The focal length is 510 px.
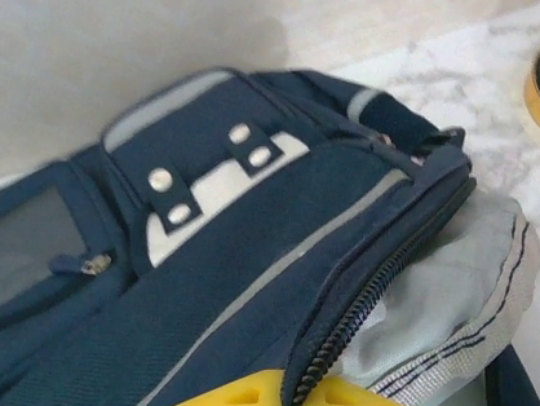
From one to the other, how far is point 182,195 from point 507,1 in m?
0.399

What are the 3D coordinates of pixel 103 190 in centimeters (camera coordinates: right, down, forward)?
(-12.1, -0.8, 37.4)

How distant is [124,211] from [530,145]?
0.337 meters

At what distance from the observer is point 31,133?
45.0cm

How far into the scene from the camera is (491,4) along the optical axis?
516mm

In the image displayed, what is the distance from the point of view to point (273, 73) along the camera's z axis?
0.427 metres

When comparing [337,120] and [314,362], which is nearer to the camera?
[314,362]

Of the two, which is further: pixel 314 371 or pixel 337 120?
pixel 337 120

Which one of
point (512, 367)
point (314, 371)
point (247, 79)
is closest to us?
point (314, 371)

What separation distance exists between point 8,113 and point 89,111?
0.064m

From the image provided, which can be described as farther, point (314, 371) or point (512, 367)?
point (512, 367)

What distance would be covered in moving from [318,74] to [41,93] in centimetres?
22.6

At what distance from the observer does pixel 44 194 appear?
0.372m

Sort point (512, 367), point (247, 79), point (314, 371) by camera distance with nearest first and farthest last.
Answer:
point (314, 371), point (512, 367), point (247, 79)

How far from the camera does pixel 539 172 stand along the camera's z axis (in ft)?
1.354

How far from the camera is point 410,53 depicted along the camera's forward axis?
0.510m

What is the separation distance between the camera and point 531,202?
15.63 inches

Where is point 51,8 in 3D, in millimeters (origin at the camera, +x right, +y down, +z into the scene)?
(-155, -137, 372)

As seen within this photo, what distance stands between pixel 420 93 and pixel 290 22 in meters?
0.137

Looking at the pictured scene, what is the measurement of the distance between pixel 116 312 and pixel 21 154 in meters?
0.232

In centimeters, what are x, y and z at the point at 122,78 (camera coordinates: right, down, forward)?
(-12.4, -10.4, 43.9)

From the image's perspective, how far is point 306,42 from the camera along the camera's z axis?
1.561 feet

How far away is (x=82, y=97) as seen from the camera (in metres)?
0.440
